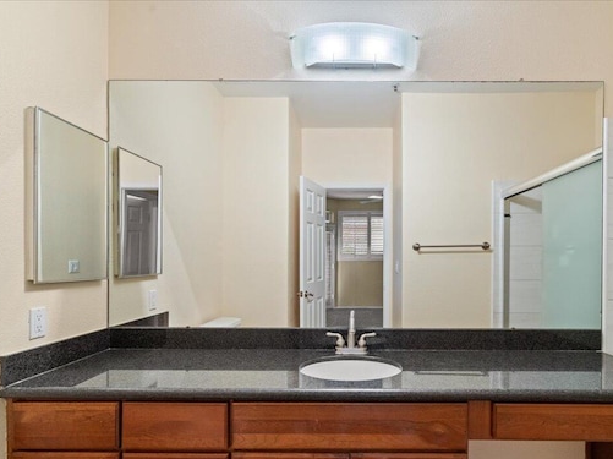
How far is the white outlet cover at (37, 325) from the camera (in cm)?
148.9
